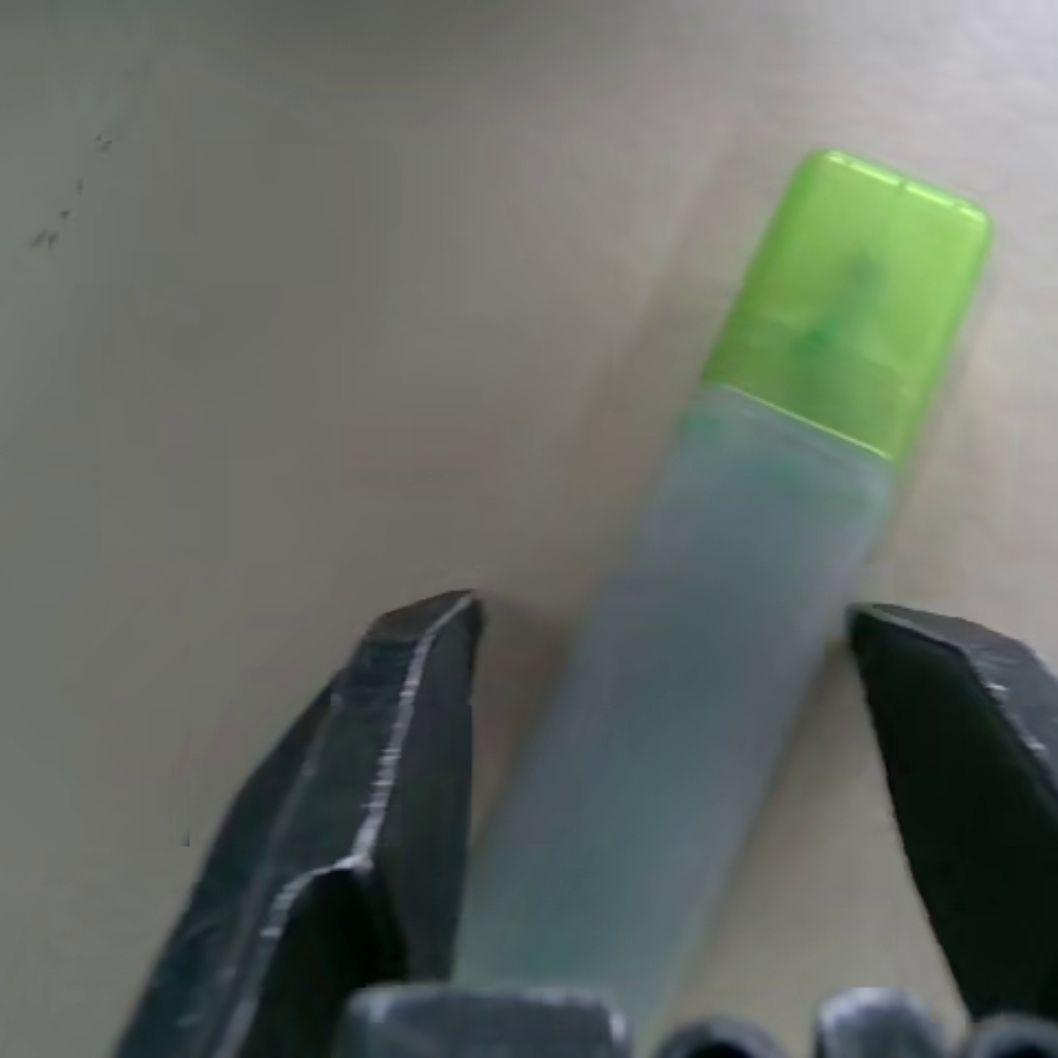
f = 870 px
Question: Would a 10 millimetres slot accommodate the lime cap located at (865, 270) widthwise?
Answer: nope

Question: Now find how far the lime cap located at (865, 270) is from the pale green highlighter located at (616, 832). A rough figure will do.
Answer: 68 millimetres

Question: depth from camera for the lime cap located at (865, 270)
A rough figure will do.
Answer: 98 millimetres

